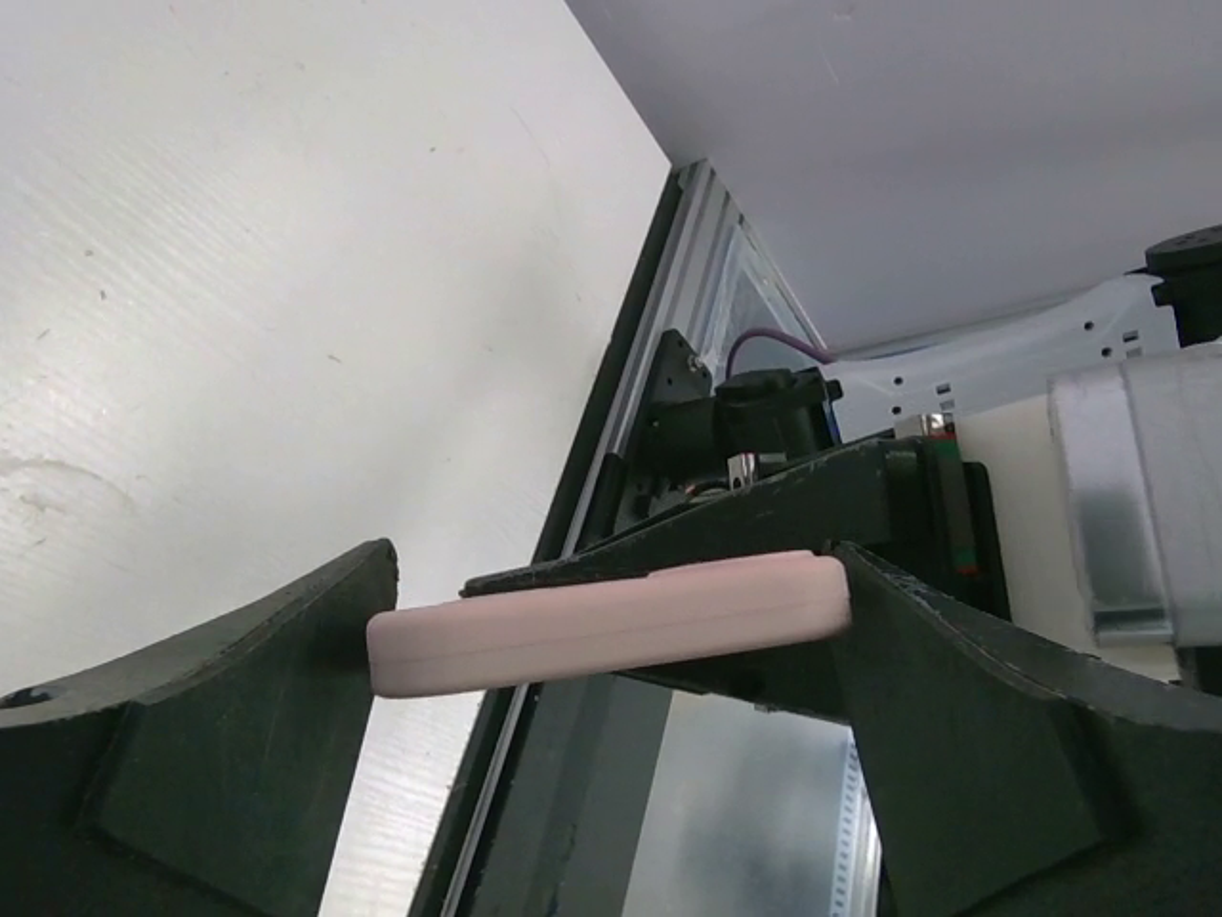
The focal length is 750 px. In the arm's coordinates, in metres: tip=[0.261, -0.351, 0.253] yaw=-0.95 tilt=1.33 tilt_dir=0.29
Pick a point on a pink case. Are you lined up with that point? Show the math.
Pink case: at (770, 600)
Going straight down, the gripper lands at: (121, 614)
Offset right in the image ≈ -0.007 m, ignoring height (the point only appears right of the landing spot because of the viewpoint)
Offset up in the image ≈ -0.012 m
Image right, in the arm's axes = (cos(yaw), sin(yaw)) = (cos(-0.95), sin(-0.95)) = (0.582, -0.813)
Image up, in the arm's axes = (-sin(yaw), cos(yaw)) = (0.813, 0.582)
Move = offset right · image right + offset up · image up = -0.007 · (0.582, -0.813) + (-0.012) · (0.813, 0.582) = (-0.014, -0.001) m
Goal = tip + move = (0.261, -0.351) + (-0.014, -0.001) = (0.247, -0.352) m
Length of the move = √((-0.014)² + (-0.001)²) = 0.014 m
Lined up (within 0.02 m)? 0.014 < 0.02, so yes
